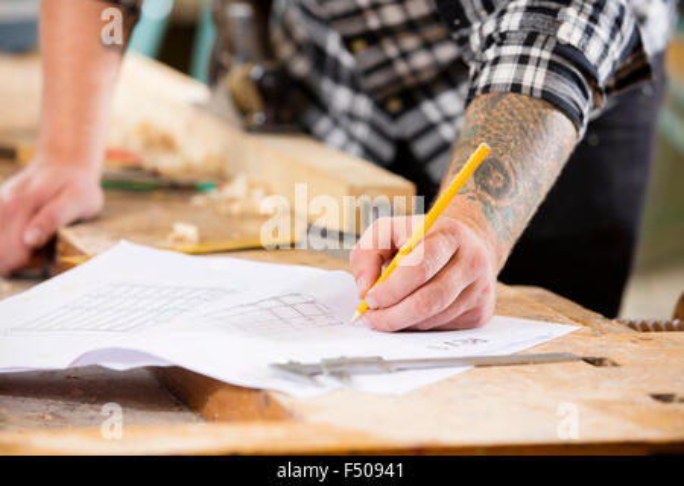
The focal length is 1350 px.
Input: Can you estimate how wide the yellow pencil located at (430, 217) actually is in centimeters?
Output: approx. 0.8 cm
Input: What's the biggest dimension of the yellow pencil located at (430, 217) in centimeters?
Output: approx. 16.3 cm
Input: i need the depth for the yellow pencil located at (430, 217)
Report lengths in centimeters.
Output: approx. 97.9 cm
